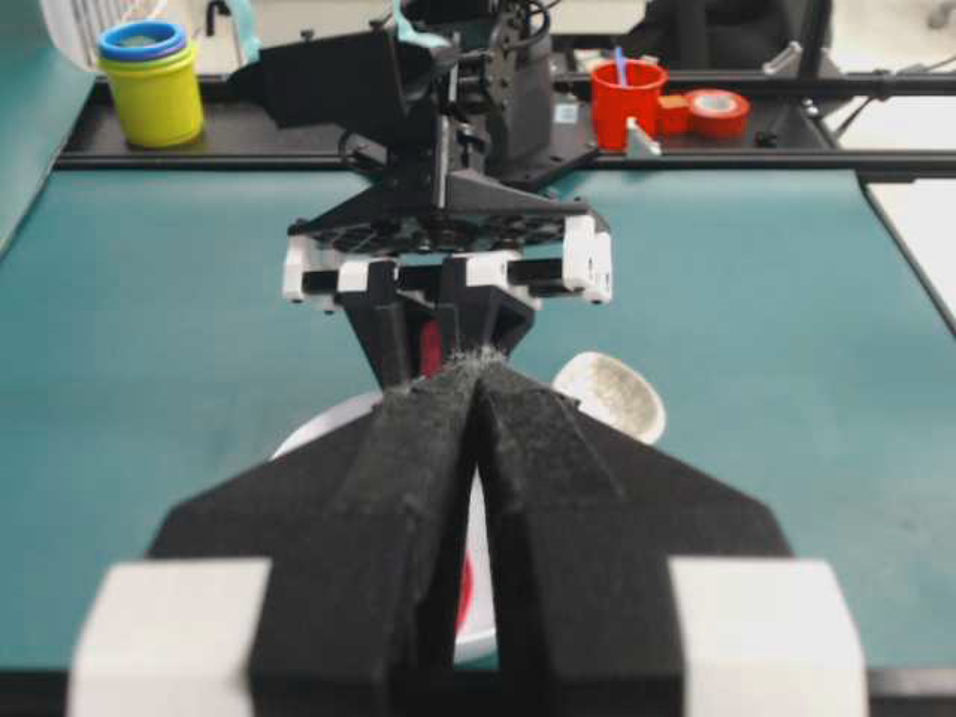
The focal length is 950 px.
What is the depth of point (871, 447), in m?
0.54
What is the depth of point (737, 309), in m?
0.64
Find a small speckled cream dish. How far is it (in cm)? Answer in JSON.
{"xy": [611, 390], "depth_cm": 54.4}
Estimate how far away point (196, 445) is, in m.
0.54
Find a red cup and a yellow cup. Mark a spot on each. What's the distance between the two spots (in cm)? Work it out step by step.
Red cup: pixel (626, 96), depth ≈ 83.2 cm
Yellow cup: pixel (148, 84), depth ≈ 80.5 cm
Gap in the image plane ≈ 41.0 cm
Depth gap = 83.2 - 80.5 = 2.7 cm
Straight-line distance = √(gap in the image plane² + depth gap²) = √(41.0² + 2.7²) = 41.1 cm
